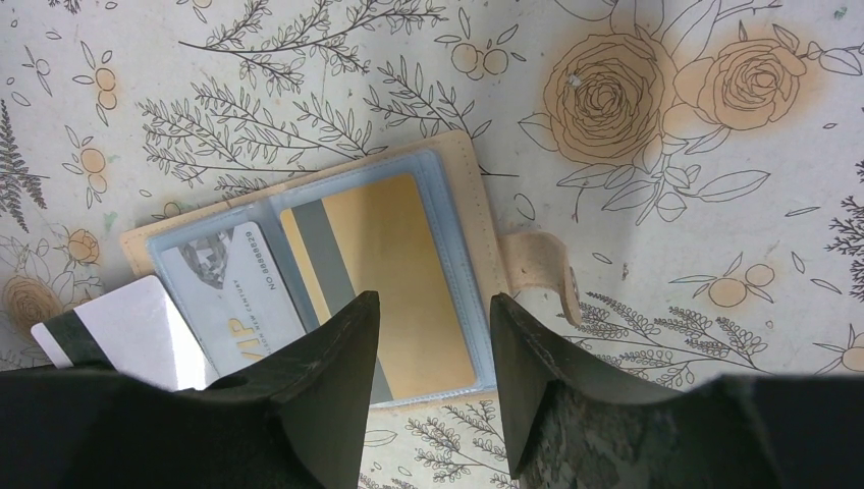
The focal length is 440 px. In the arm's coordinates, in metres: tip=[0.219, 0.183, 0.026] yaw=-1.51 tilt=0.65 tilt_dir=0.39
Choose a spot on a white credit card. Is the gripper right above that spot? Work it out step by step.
White credit card: pixel (232, 297)
Where the gripper would land: (442, 290)
Gap right in the picture ≈ -0.088 m
Gap up in the picture ≈ -0.009 m
Picture right, in the arm's axes = (cos(yaw), sin(yaw)) = (cos(-1.51), sin(-1.51)) = (0.061, -0.998)
Picture up, in the arm's axes = (-sin(yaw), cos(yaw)) = (0.998, 0.061)
Move = gap right × picture right + gap up × picture up = -0.088 × (0.061, -0.998) + (-0.009) × (0.998, 0.061) = (-0.014, 0.087) m
Goal = tip + move = (0.219, 0.183) + (-0.014, 0.087) = (0.205, 0.270) m
Length of the move = √((-0.014)² + 0.087²) = 0.088 m
Lined up (within 0.02 m)? 0.088 ≥ 0.02, so no
